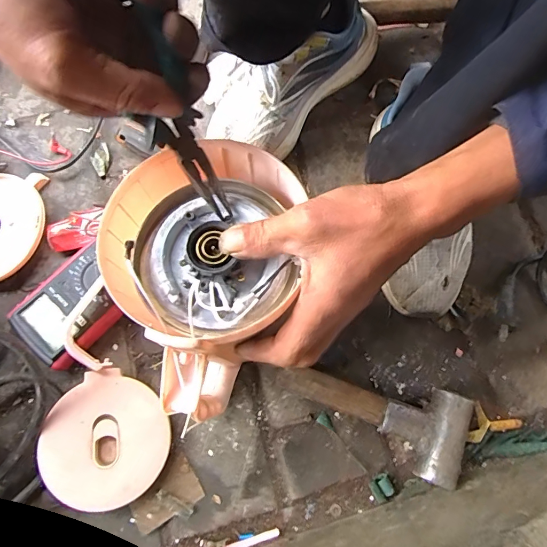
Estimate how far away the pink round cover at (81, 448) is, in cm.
40.3
